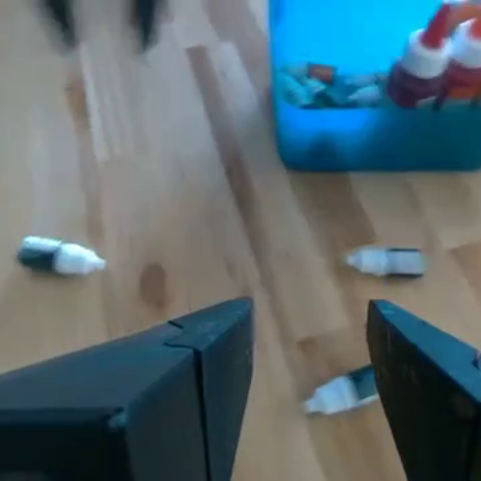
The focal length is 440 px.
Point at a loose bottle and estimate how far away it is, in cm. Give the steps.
Position in the image: (341, 392)
Endpoints: (335, 379), (346, 410)
Apparent size = sqrt((346 - 335)^2 + (410 - 379)^2) = 33 px
Actual size: about 1.7 cm
Depth = focal length * actual size / apparent size = 440 * 1.7 / 33 = 22.7 cm
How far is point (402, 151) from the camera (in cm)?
30.8
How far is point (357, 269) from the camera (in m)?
0.287
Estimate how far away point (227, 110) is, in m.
0.353
